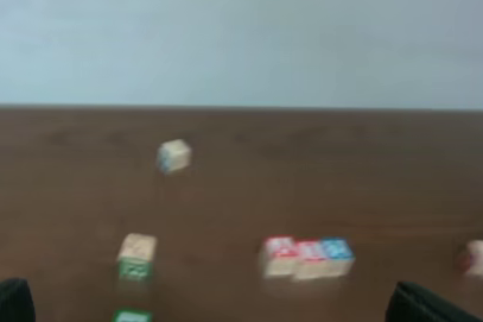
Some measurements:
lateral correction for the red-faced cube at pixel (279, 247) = Right
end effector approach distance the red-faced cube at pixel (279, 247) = 26.0 cm
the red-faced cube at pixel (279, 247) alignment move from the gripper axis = 7.7 cm right; 19.0 cm down
